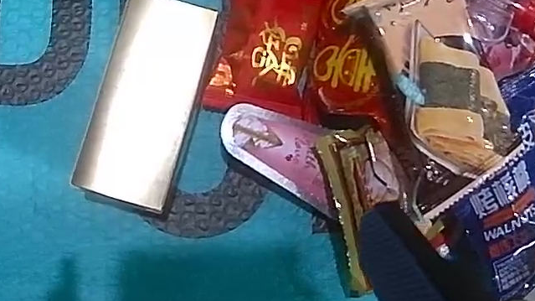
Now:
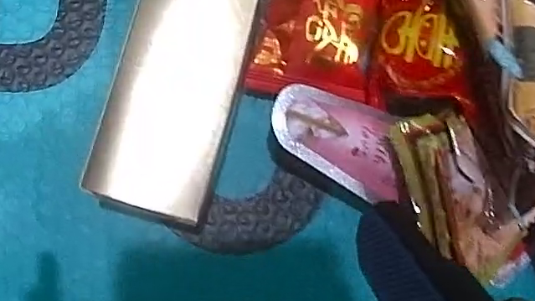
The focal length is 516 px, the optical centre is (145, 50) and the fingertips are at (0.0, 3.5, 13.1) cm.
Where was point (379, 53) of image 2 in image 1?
[312, 78]
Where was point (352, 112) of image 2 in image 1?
[288, 126]
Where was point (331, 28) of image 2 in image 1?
[273, 58]
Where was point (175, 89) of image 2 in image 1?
[145, 108]
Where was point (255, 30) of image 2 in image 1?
[211, 58]
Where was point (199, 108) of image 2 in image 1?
[164, 122]
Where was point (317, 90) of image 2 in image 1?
[259, 108]
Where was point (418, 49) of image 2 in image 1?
[342, 77]
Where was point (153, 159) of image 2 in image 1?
[127, 163]
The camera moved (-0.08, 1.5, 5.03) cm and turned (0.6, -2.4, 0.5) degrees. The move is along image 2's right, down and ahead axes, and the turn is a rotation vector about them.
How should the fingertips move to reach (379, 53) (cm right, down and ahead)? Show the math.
In image 1: (312, 78)
Lens distortion: too large to triangulate
Depth by eye ≈ 18.8 cm
Right of the camera ≈ 9.2 cm
Down from the camera ≈ 0.1 cm
Offset = (right, down, depth) - fingertips = (9.2, 0.1, 18.8) - (0.0, 3.5, 13.1) = (9.2, -3.4, 5.7) cm
Between the fingers? no
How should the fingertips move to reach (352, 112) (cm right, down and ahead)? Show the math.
In image 1: (288, 126)
Lens distortion: too large to triangulate
Depth by eye ≈ 19.0 cm
Right of the camera ≈ 8.1 cm
Down from the camera ≈ 2.5 cm
Offset = (right, down, depth) - fingertips = (8.1, 2.5, 19.0) - (0.0, 3.5, 13.1) = (8.1, -1.0, 5.9) cm
Between the fingers? no
